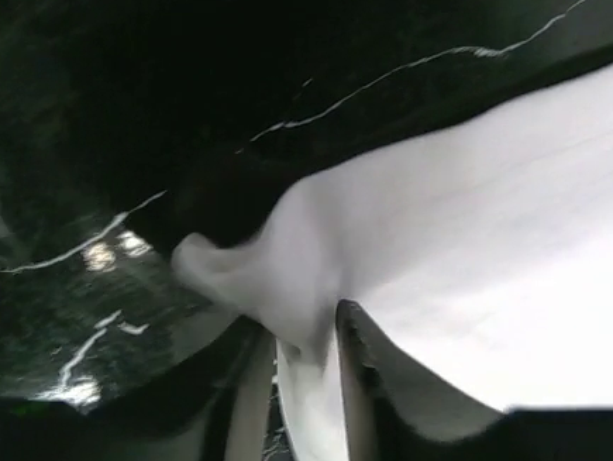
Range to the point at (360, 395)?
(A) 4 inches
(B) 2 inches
(A) 4 inches
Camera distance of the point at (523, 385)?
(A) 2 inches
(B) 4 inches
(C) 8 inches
(C) 8 inches
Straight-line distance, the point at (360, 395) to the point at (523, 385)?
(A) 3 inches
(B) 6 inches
(B) 6 inches
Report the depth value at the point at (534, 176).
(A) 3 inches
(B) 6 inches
(B) 6 inches
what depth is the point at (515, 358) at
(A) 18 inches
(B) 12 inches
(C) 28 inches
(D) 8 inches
(D) 8 inches
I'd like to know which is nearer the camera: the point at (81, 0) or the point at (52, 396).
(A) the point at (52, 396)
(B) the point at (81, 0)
(B) the point at (81, 0)
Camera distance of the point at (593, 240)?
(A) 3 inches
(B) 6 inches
(B) 6 inches
